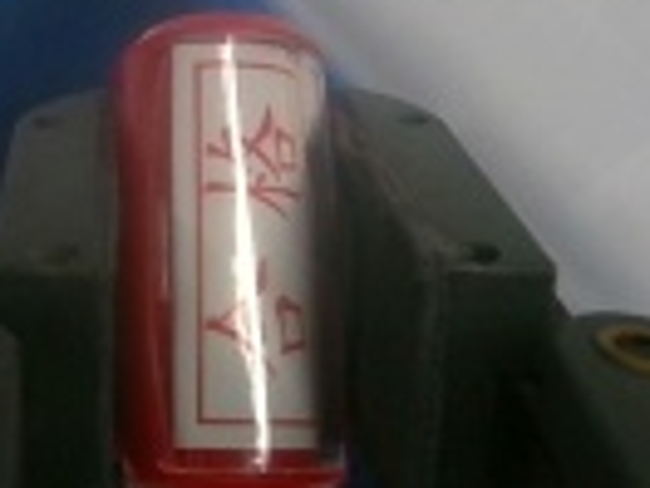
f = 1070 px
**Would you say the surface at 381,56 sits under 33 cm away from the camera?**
yes

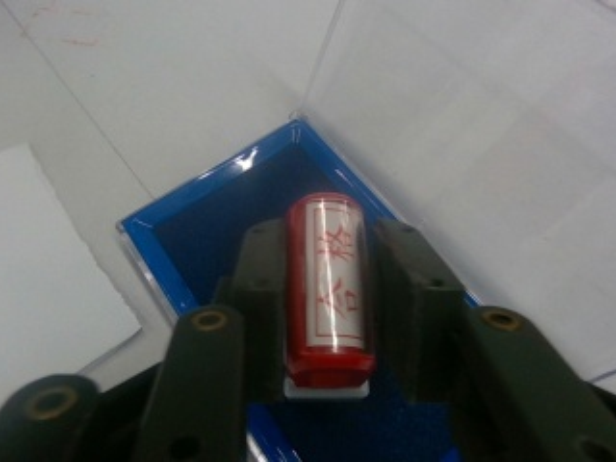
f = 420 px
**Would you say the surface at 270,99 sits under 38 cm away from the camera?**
yes

